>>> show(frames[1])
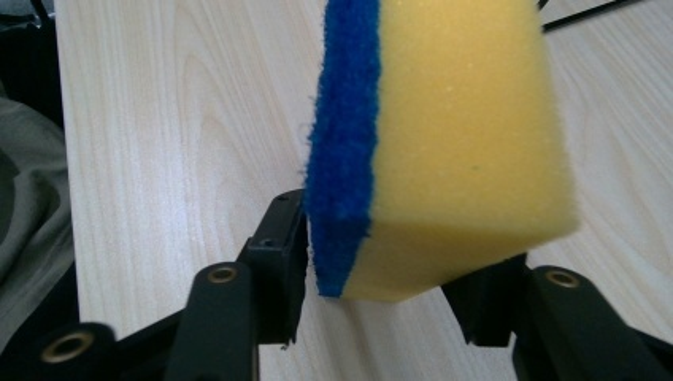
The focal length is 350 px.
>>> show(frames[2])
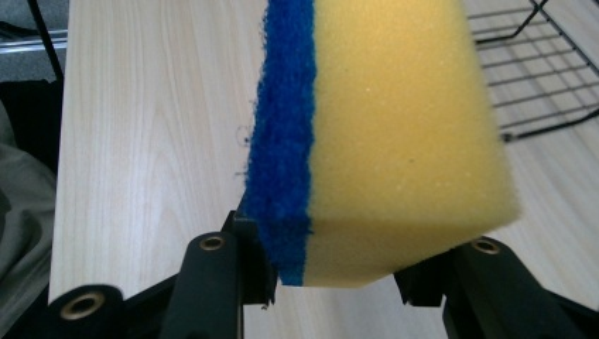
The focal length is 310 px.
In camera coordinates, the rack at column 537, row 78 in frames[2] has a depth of 283 mm.
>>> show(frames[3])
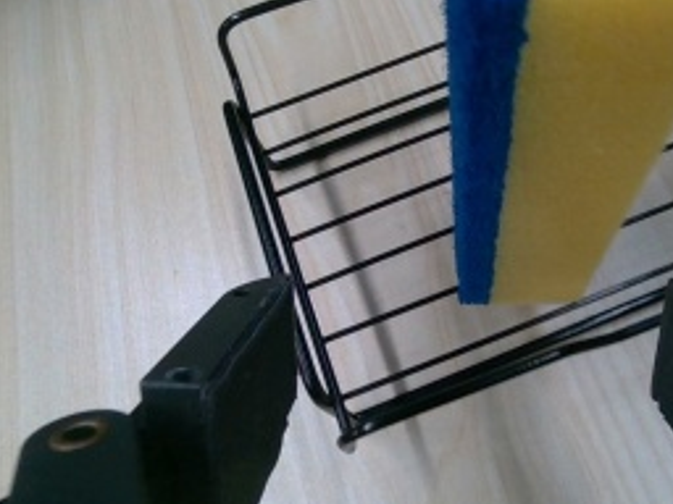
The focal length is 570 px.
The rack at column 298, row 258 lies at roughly 219 mm from the camera.
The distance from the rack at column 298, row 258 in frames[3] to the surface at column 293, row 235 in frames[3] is 11 mm.
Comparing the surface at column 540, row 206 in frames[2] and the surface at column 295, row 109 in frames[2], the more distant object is the surface at column 540, row 206 in frames[2].
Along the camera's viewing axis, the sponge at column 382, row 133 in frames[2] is 45 mm out.
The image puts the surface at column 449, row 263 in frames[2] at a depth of 72 mm.
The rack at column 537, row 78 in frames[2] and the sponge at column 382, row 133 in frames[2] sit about 328 mm from each other.
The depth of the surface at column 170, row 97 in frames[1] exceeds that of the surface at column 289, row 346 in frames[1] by 44 mm.
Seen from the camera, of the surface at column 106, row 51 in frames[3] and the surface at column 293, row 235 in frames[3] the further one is the surface at column 106, row 51 in frames[3].
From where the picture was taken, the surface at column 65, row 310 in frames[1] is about 228 mm away.
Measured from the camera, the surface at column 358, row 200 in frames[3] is 223 mm away.
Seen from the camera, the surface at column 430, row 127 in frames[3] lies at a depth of 230 mm.
